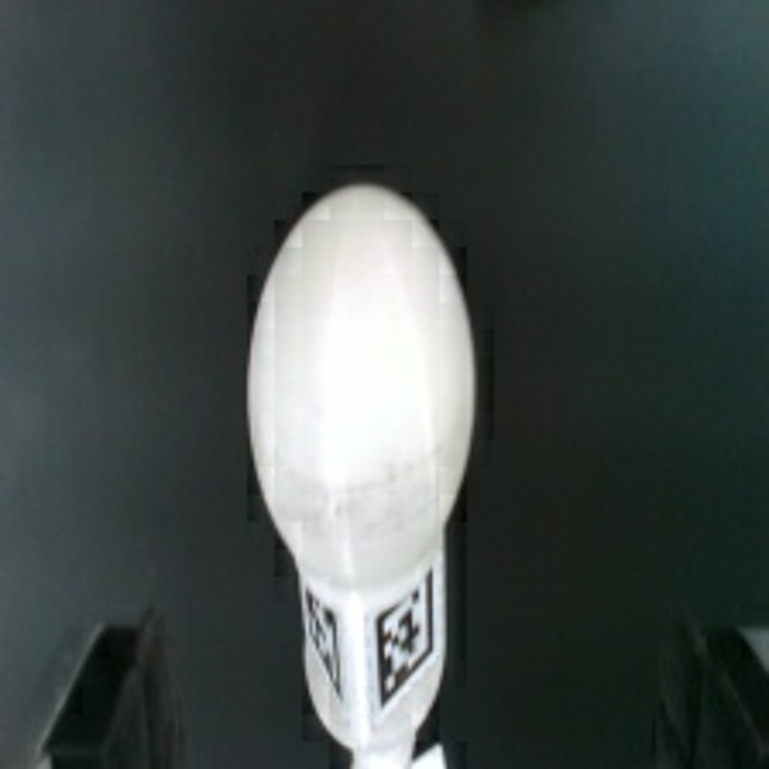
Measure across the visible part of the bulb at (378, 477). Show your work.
True size ~ 5.1 cm
Edges: (259, 477), (461, 477)
Size in pixels = 461 - 259 = 202 px
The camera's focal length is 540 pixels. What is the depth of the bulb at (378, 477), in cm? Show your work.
Distance = focal length * true size / size in pixels = 540 * 5.1 / 202 = 13.6 cm
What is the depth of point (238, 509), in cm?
18.0
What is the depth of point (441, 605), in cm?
16.6
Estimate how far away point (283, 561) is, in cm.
18.8
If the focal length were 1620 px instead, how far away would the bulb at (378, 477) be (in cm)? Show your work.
Distance = focal length * true size / size in pixels = 1620 * 5.1 / 202 = 40.9 cm
